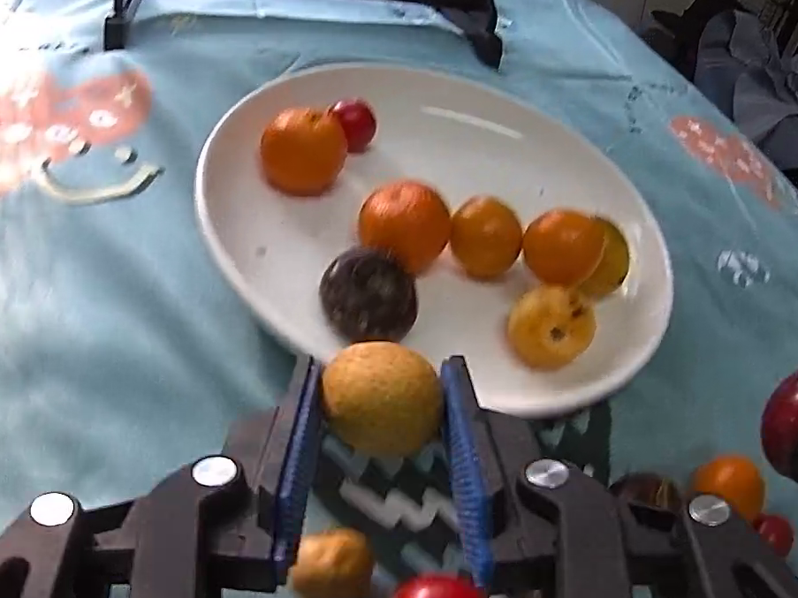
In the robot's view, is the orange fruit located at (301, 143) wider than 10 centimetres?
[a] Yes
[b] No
b
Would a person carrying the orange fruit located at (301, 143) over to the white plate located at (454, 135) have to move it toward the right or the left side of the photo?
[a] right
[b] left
a
